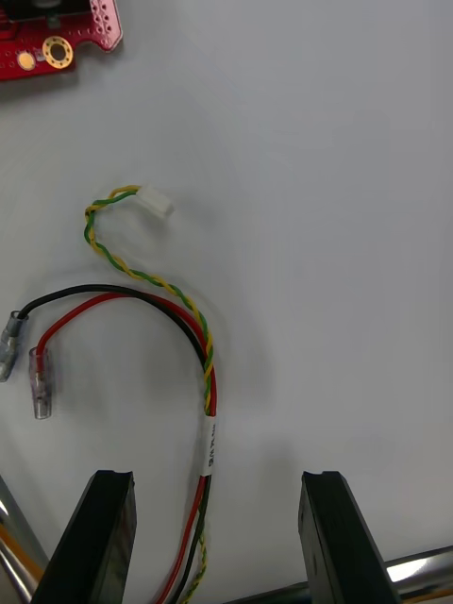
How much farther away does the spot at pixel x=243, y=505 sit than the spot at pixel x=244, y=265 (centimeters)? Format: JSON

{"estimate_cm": 3.1}

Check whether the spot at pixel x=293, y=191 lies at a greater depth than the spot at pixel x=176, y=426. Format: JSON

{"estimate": false}

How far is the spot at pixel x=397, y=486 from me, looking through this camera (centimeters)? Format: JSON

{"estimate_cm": 14.1}

